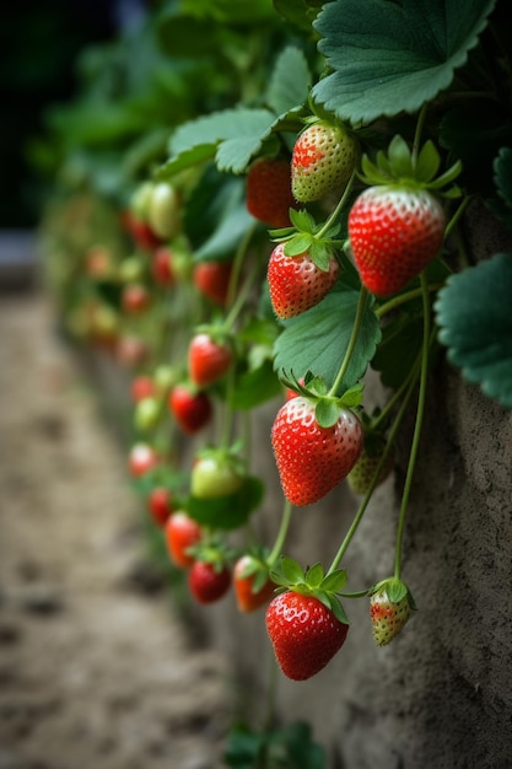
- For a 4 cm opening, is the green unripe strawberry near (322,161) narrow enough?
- yes
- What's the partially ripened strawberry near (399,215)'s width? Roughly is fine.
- roughly 3 cm
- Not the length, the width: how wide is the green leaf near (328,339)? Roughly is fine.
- roughly 4 cm
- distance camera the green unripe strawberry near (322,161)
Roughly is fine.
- roughly 43 cm
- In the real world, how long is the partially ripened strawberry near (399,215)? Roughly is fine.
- roughly 5 cm
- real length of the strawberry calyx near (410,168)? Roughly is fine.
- roughly 3 cm
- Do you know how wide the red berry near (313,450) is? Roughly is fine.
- roughly 3 cm
